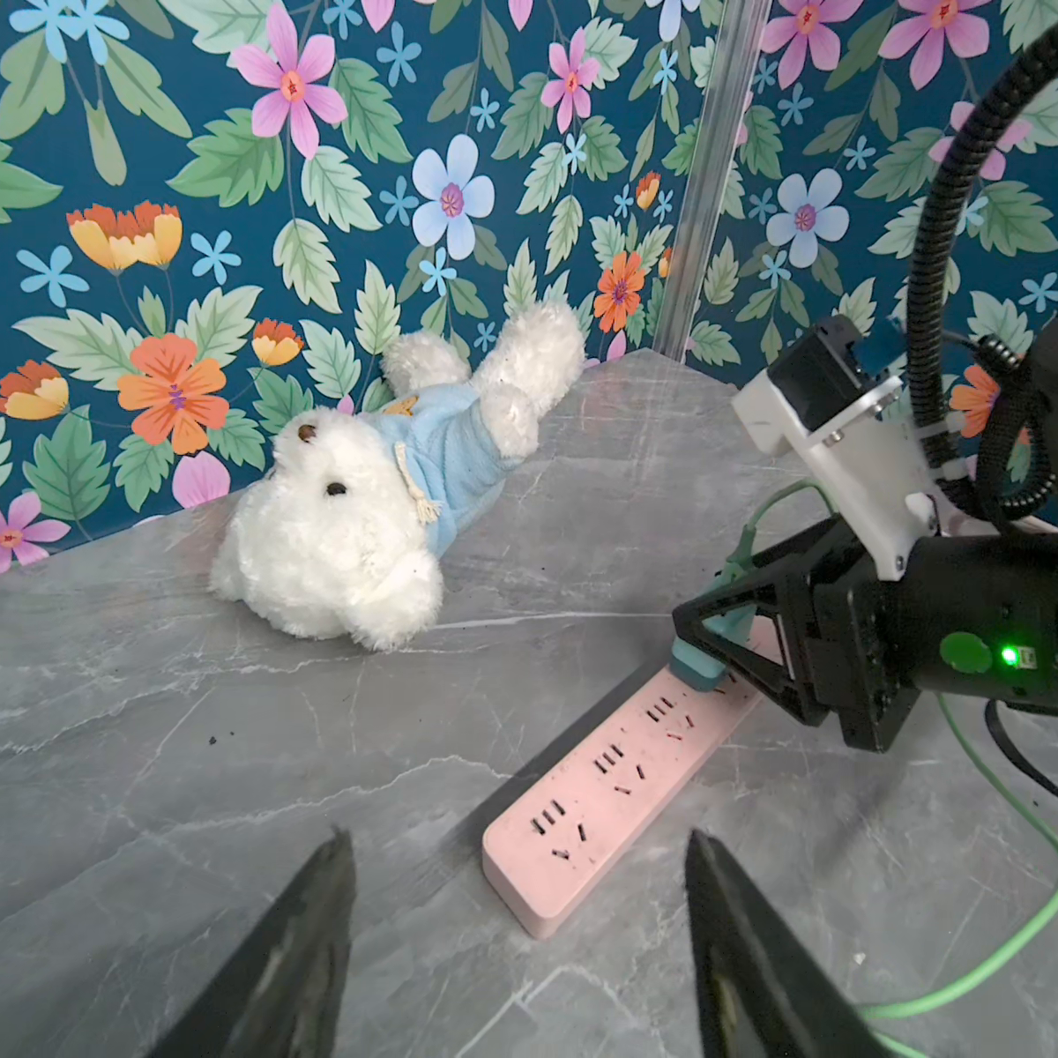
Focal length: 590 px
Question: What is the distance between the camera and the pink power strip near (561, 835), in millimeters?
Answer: 260 millimeters

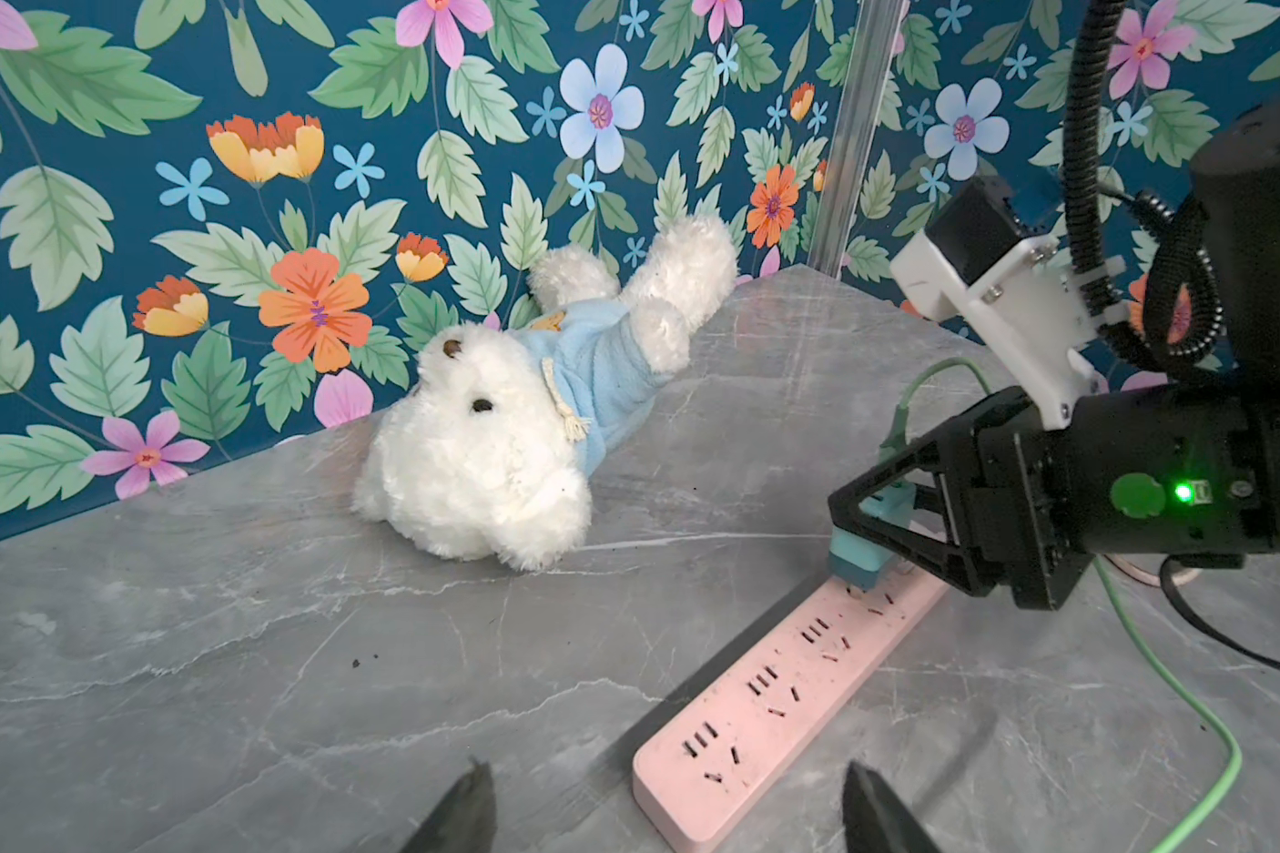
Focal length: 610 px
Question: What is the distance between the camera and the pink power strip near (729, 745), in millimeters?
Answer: 268 millimeters

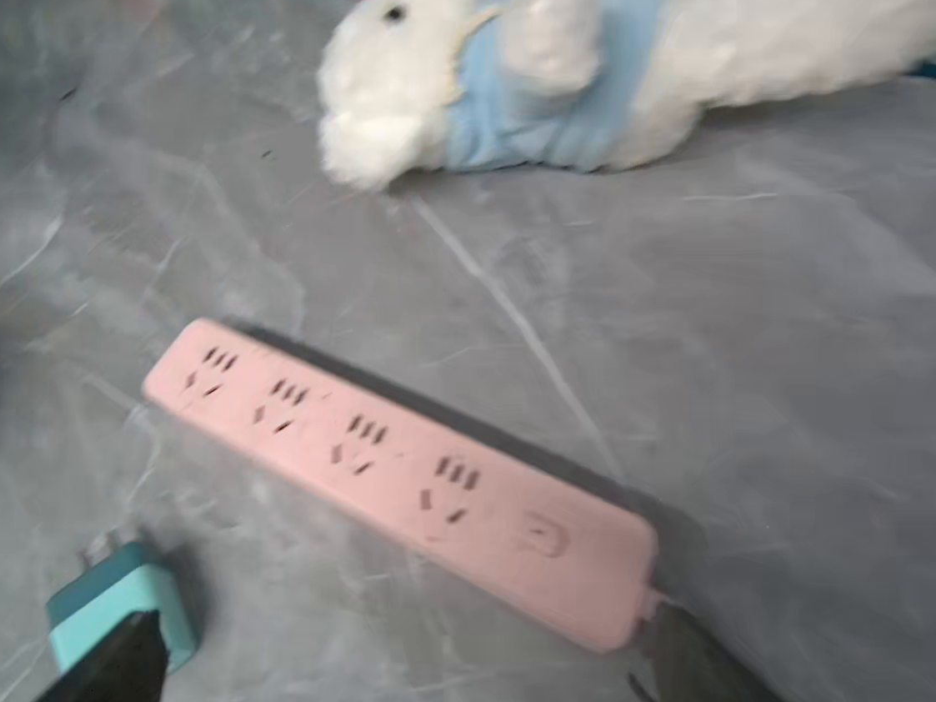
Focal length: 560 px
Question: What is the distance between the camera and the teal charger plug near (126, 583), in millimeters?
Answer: 219 millimeters

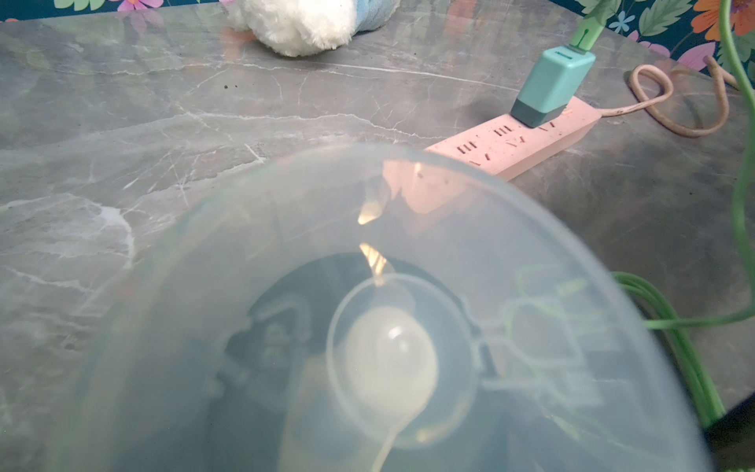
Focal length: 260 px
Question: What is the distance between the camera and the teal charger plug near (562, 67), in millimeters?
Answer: 189 millimeters

